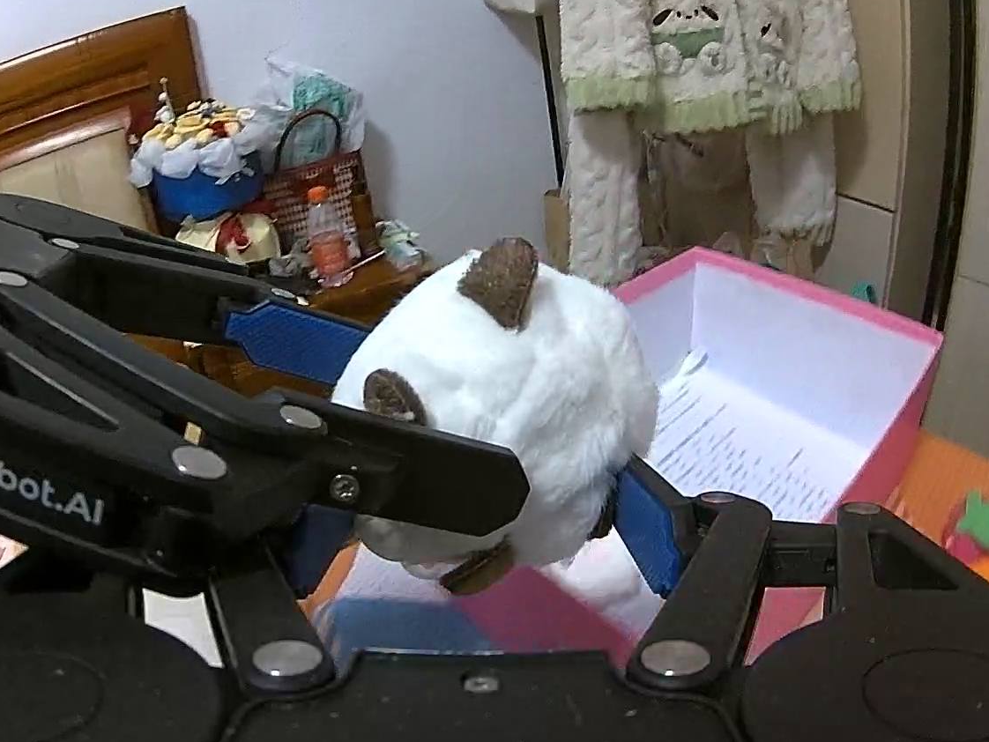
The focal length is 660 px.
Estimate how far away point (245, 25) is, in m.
1.186
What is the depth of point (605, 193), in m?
1.012
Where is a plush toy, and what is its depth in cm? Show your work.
Location: (512, 352)
Edge pixels: (359, 348), (612, 484)
Span in pixels = sqrt((612 - 359)^2 + (484 - 348)^2) = 287 px
Real span: about 5.6 cm
Depth = focal length * real span / span in pixels = 660 * 5.6 / 287 = 12.9 cm
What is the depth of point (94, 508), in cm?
6.7
